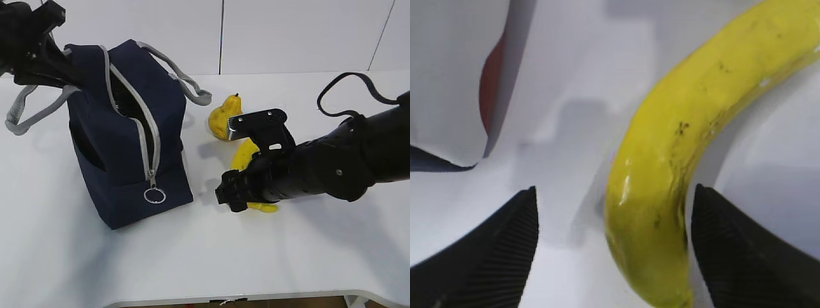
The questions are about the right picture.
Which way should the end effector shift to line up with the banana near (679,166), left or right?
Right
